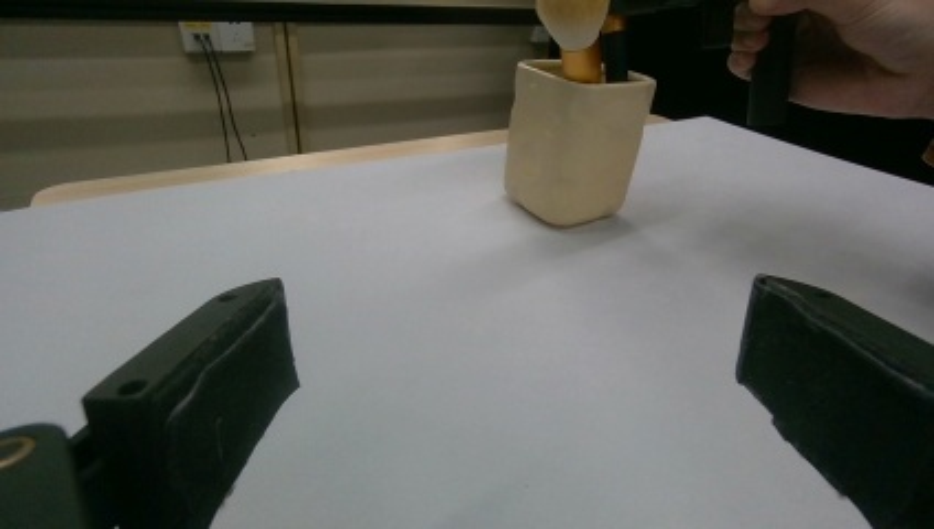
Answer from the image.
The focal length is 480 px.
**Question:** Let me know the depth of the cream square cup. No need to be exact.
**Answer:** 320 millimetres

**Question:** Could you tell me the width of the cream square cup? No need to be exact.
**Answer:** 94 millimetres

